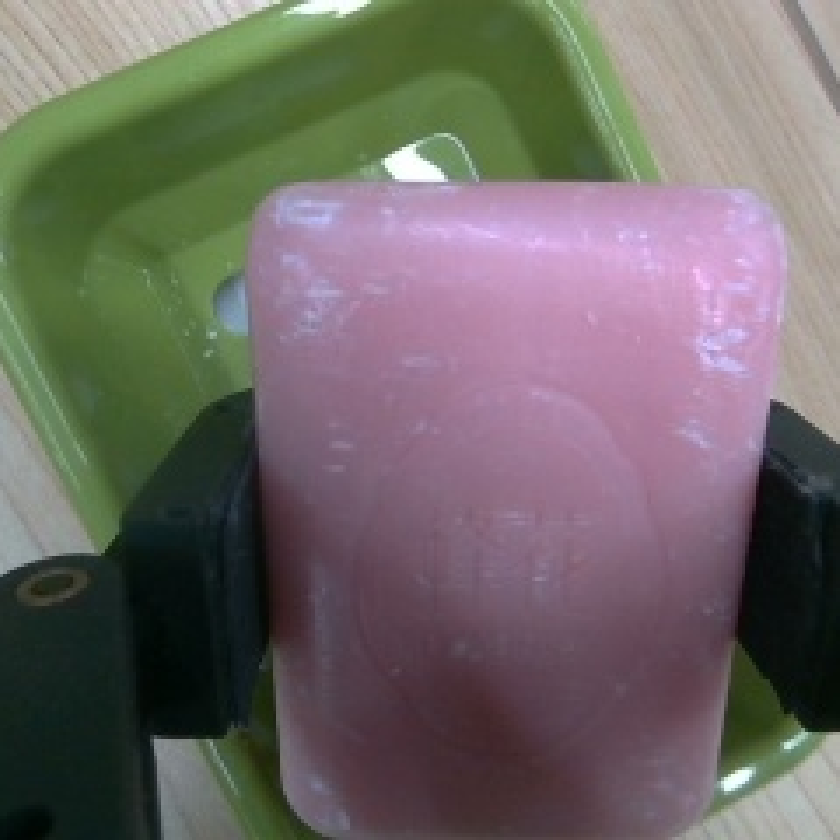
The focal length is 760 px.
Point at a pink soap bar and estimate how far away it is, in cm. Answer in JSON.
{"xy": [516, 330], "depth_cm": 6.9}
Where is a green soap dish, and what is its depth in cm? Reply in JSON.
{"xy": [337, 89], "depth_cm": 10.9}
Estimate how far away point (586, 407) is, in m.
0.071
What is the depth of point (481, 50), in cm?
10.8
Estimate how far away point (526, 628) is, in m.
0.077
